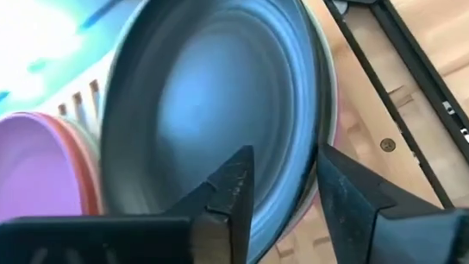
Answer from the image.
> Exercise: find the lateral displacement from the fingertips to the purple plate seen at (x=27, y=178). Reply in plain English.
23.3 cm to the left, more or less.
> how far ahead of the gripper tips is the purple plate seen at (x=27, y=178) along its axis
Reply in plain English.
The purple plate seen at (x=27, y=178): 12.7 cm.
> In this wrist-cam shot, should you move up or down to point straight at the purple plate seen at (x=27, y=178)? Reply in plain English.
Direction: down.
